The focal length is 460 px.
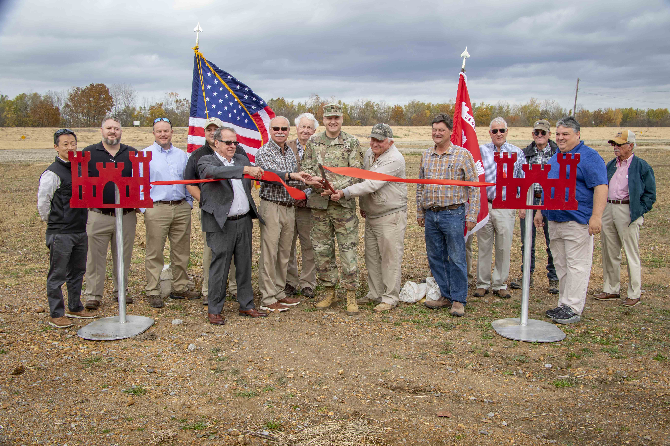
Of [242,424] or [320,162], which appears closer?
[242,424]

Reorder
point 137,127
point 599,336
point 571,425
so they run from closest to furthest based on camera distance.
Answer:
point 571,425 < point 599,336 < point 137,127

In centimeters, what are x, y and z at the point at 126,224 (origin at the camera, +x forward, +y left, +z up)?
(593, 266, -2)

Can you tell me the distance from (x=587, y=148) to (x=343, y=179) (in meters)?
2.91

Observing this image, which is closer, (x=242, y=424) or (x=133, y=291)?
(x=242, y=424)

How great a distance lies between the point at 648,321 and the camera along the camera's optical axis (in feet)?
18.4

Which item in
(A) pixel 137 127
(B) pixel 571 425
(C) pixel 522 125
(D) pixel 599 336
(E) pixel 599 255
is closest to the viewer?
(B) pixel 571 425

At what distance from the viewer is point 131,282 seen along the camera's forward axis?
720cm

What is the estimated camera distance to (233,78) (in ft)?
25.3

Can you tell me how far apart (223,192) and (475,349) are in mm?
3316

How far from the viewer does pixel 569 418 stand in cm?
359

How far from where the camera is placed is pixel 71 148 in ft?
17.4

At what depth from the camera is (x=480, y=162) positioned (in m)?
6.57

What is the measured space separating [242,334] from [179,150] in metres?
2.72

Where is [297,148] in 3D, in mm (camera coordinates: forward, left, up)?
(6543, 534, 1052)

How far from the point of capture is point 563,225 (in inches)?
218

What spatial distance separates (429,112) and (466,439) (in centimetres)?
7928

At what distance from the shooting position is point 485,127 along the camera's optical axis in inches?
2621

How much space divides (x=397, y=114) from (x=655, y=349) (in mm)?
72718

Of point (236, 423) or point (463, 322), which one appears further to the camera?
point (463, 322)

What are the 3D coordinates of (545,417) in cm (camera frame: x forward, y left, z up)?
(361, -164, -151)

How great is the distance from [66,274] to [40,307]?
3.66 ft

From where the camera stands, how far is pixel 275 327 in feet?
18.1
